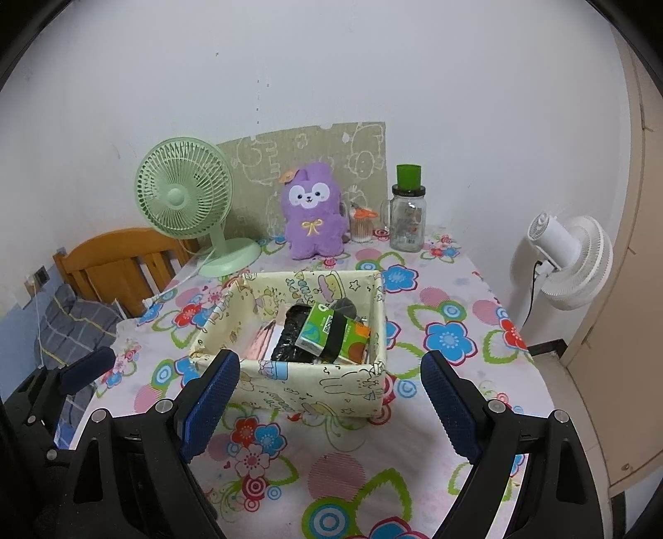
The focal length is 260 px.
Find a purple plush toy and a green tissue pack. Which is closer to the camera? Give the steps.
Purple plush toy: pixel (314, 211), depth ≈ 53.3 cm
Green tissue pack: pixel (327, 327), depth ≈ 27.7 cm
Depths: 27.7 < 53.3
Closer: green tissue pack
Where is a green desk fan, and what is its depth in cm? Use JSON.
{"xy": [184, 199], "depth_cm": 40.4}
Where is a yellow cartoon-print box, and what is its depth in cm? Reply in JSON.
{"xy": [314, 389], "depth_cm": 22.1}
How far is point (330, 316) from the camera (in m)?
0.289
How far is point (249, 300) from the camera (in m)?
0.356
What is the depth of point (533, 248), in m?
0.658
